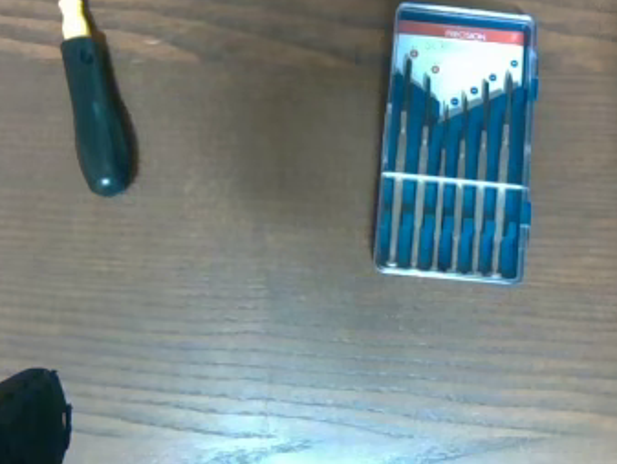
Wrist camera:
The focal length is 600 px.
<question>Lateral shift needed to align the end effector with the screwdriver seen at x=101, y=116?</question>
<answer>left: 0.119 metres</answer>
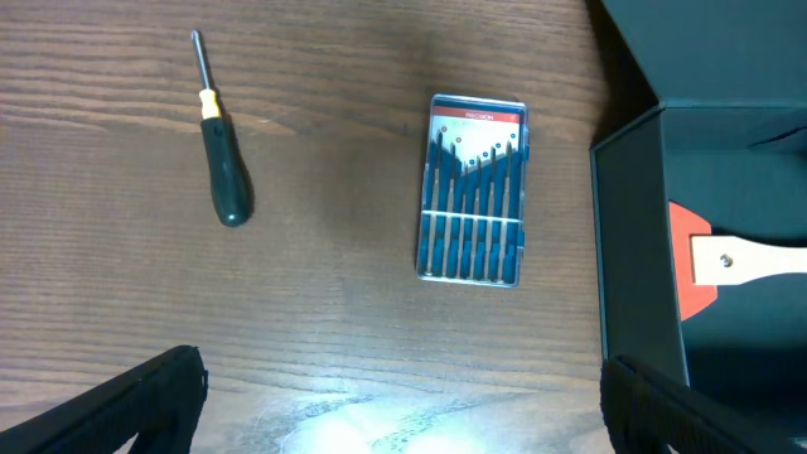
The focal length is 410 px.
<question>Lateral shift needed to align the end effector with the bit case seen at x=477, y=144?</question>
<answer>right: 0.051 metres</answer>
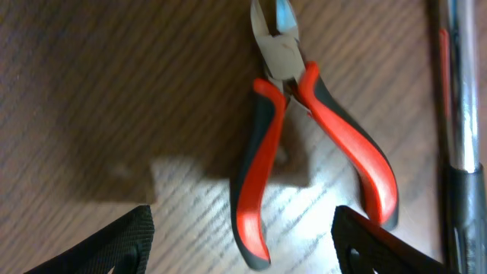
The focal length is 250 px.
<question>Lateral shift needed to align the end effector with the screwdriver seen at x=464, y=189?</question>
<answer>right: 0.097 metres</answer>
